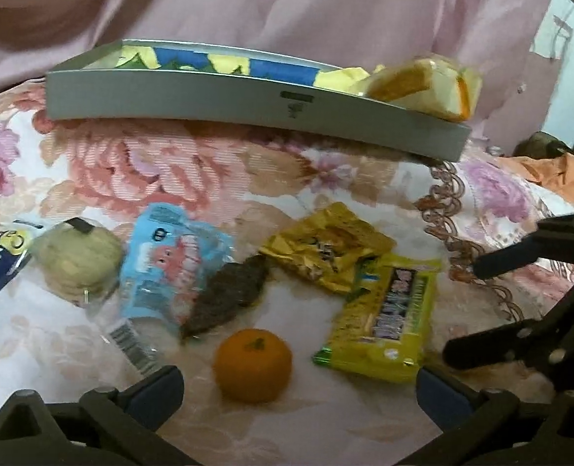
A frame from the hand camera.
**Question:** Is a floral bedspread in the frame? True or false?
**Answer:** true

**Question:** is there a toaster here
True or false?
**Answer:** false

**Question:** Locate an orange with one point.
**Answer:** (253, 365)

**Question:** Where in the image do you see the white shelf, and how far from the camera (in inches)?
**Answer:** not in view

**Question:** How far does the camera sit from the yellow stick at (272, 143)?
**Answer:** no yellow stick in this image

